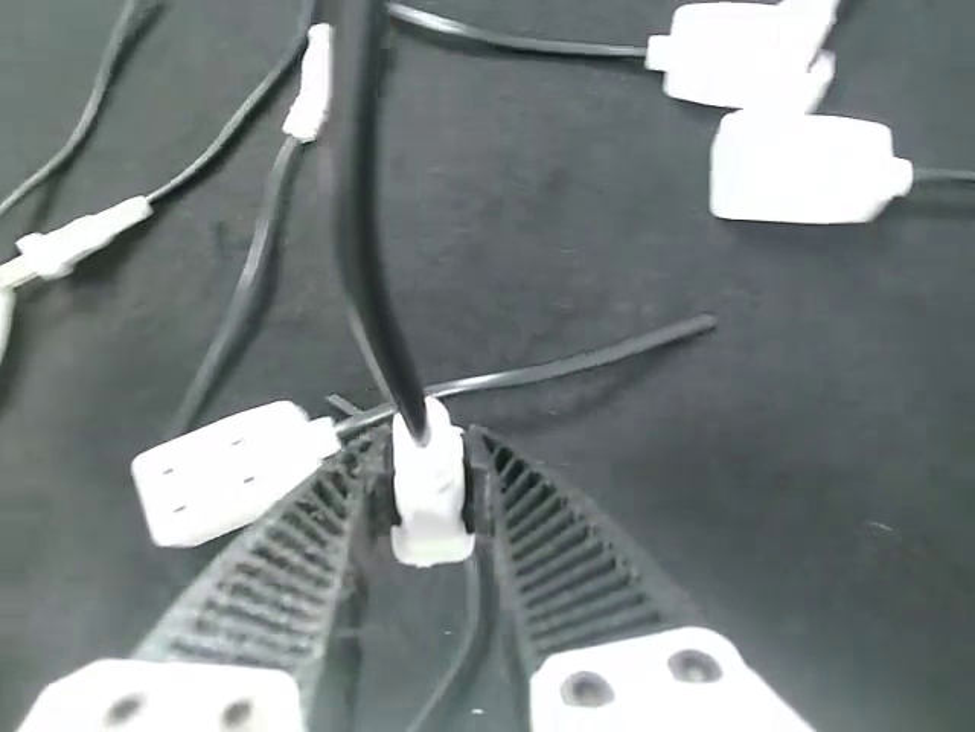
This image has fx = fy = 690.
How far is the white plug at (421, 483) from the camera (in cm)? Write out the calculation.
True size ≈ 1.2 cm
Edge pixels: (393, 486), (463, 479)
Apparent size = √((463 − 393)² + (486 − 479)²) = 70 px
Depth = focal length × true size / apparent size = 690 × 1.2 / 70 = 11.8 cm
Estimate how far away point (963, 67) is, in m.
0.239
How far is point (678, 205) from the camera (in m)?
0.233
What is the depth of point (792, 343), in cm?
21.7
